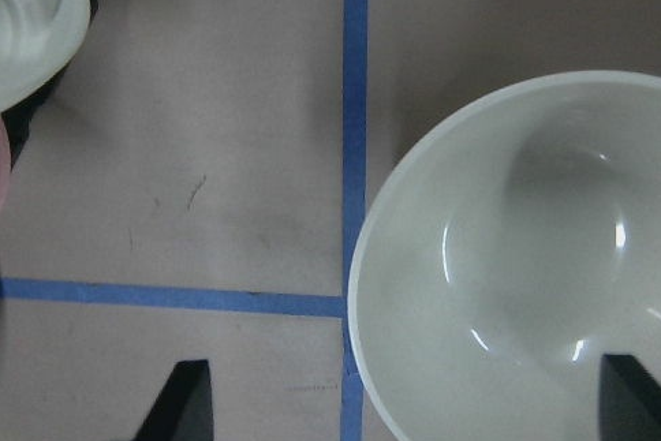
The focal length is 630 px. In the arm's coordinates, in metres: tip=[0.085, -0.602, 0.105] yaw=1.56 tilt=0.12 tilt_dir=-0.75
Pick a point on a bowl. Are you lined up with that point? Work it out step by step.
Bowl: at (583, 216)
Where the gripper would land: (401, 230)
Offset right in the picture ≈ 0.075 m
Offset up in the picture ≈ 0.007 m
Picture right, in the arm's axes = (cos(yaw), sin(yaw)) = (cos(1.56), sin(1.56)) = (0.011, 1.000)
Picture up, in the arm's axes = (-sin(yaw), cos(yaw)) = (-1.000, 0.011)
Move = offset right × picture right + offset up × picture up = 0.075 × (0.011, 1.000) + 0.007 × (-1.000, 0.011) = (-0.006, 0.075) m
Goal = tip + move = (0.085, -0.602) + (-0.006, 0.075) = (0.079, -0.527) m
Distance to move = √((-0.006)² + 0.075²) = 0.075 m
Lined up (within 0.02 m)? 0.075 ≥ 0.02, so no
